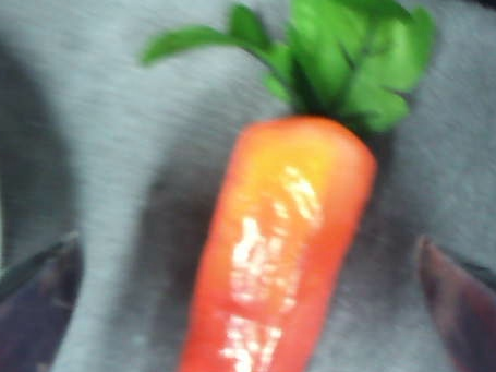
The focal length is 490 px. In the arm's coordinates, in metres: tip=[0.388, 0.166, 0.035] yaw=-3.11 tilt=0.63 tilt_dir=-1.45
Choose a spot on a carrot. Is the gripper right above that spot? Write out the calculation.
Carrot: pixel (276, 244)
Going straight down, the gripper lands at: (252, 250)
Offset right in the image ~ 0.007 m
Offset up in the image ~ 0.001 m
Image right, in the arm's axes = (cos(yaw), sin(yaw)) = (cos(-3.11), sin(-3.11)) = (-1.000, -0.032)
Image up, in the arm's axes = (-sin(yaw), cos(yaw)) = (0.032, -1.000)
Move = offset right * image right + offset up * image up = 0.007 * (-1.000, -0.032) + 0.001 * (0.032, -1.000) = (-0.007, -0.001) m
Target = tip + move = (0.388, 0.166) + (-0.007, -0.001) = (0.381, 0.165) m
Length of the move = sqrt((-0.007)**2 + (-0.001)**2) = 0.007 m
Lined up (within 0.02 m)? 0.007 < 0.02, so yes
